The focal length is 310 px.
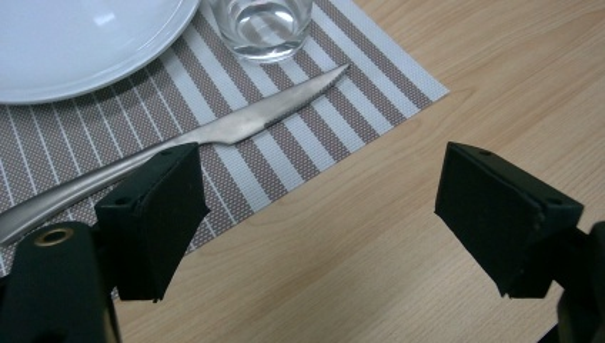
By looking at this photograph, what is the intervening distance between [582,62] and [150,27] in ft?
1.04

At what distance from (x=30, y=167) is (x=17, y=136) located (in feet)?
0.09

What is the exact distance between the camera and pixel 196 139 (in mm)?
190

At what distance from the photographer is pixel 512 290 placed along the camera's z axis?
73 mm

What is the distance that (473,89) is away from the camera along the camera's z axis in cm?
21.1

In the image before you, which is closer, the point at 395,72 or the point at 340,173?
the point at 340,173

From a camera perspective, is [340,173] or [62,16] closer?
[340,173]

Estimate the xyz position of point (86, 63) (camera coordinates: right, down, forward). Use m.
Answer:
(-0.153, -0.076, 0.217)

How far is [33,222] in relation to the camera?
0.559 ft

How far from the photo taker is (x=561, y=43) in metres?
0.23

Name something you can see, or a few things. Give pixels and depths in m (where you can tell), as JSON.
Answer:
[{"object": "knife", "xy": [236, 129], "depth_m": 0.193}, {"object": "placemat", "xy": [321, 135], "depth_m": 0.197}, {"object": "glass", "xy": [264, 25]}]

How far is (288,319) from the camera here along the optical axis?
0.15 meters

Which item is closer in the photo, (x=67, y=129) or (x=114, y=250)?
(x=114, y=250)

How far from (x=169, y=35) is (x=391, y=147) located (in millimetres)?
168

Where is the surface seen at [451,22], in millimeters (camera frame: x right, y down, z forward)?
(114, -115, 236)

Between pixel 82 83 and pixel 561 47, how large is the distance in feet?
1.10

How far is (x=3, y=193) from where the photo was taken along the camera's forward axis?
0.18 m

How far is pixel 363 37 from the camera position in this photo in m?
0.23
